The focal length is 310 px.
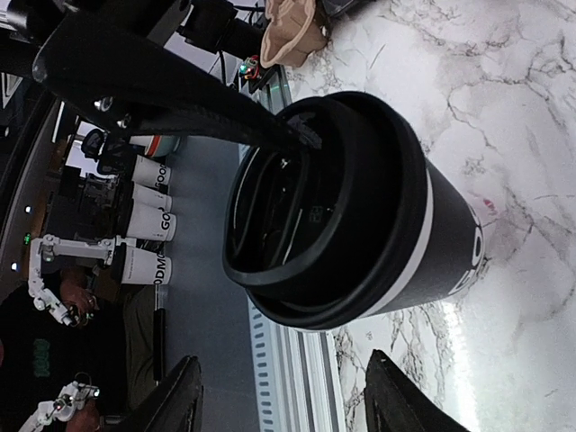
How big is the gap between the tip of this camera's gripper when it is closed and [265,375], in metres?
0.23

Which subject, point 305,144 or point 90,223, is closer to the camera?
point 305,144

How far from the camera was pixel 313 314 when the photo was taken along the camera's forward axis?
0.288ft

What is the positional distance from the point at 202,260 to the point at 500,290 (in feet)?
1.40

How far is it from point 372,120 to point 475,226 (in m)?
0.09

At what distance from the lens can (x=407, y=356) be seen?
0.17m

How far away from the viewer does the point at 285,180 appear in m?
0.11

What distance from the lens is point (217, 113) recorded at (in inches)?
3.30

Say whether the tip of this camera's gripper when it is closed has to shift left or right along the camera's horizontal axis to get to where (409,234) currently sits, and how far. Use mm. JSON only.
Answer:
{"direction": "right", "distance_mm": 33}

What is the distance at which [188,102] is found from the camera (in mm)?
77

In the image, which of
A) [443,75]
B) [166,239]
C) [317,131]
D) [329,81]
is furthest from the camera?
[166,239]

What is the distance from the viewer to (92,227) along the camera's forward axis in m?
2.89

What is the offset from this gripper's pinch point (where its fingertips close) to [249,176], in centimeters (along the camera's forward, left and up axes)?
(2.3, 1.3, 6.6)

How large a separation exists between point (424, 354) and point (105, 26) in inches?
8.59

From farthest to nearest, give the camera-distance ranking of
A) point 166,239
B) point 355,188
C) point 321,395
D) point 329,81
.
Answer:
point 166,239 > point 329,81 > point 321,395 > point 355,188

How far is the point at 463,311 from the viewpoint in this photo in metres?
0.15

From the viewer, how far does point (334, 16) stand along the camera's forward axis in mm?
292

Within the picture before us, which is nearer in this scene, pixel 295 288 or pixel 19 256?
pixel 295 288

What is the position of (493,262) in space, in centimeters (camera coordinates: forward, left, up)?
(14.5, -12.0, -2.7)

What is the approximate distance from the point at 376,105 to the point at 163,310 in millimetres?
636

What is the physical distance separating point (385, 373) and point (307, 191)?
60mm

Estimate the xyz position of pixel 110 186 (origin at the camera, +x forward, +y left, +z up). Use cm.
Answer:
(298.0, 182.6, 29.1)

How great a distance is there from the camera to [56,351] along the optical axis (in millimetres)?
722

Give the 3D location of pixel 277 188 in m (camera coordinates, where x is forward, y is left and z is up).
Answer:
(0.114, 0.001, 0.009)

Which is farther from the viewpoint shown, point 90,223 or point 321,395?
point 90,223

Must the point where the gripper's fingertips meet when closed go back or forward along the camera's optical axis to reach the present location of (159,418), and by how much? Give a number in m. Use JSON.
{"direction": "back", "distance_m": 0.035}
